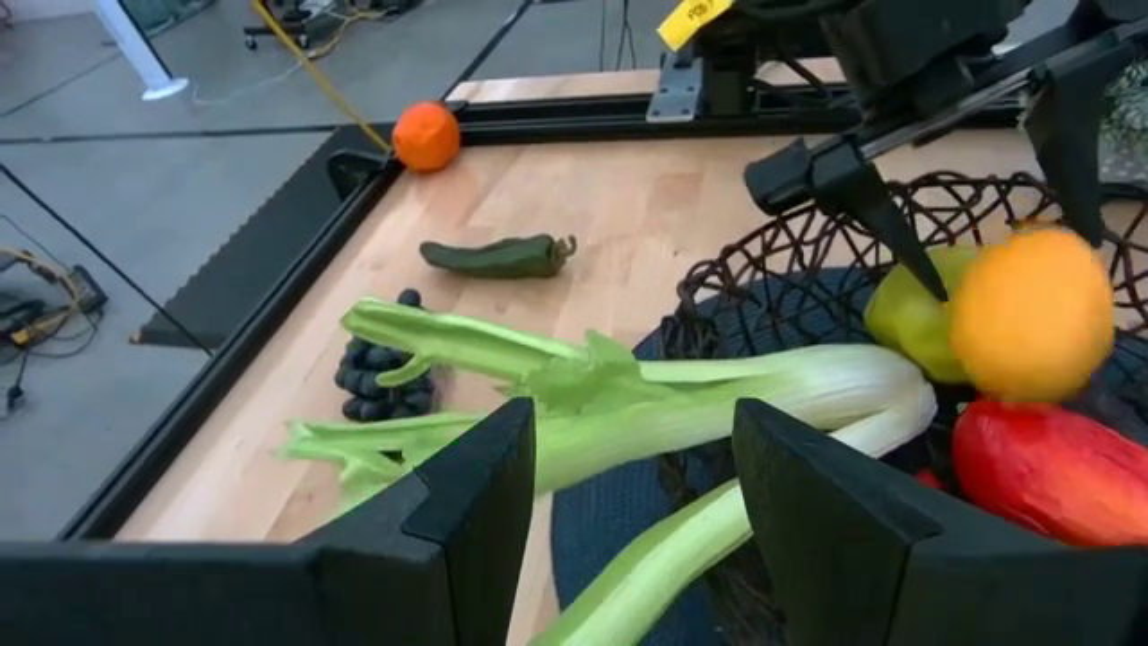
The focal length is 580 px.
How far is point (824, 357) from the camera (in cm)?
26.1
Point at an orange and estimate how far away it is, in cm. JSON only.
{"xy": [427, 135], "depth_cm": 61.7}
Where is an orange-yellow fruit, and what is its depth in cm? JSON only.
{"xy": [1030, 325], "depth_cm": 23.9}
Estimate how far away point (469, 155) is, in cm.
66.2
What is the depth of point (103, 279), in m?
2.338
